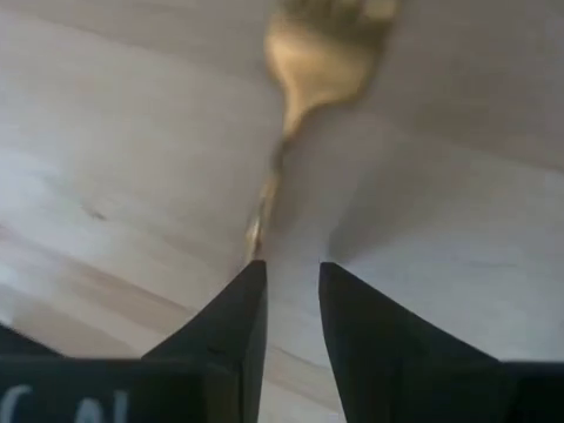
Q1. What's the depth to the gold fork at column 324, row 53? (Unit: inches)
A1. The gold fork at column 324, row 53 is at a depth of 3in.

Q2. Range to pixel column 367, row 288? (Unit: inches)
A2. Measured from the camera, pixel column 367, row 288 is 3in away.

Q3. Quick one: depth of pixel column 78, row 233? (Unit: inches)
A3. Relative to the camera, pixel column 78, row 233 sits at a depth of 6in.

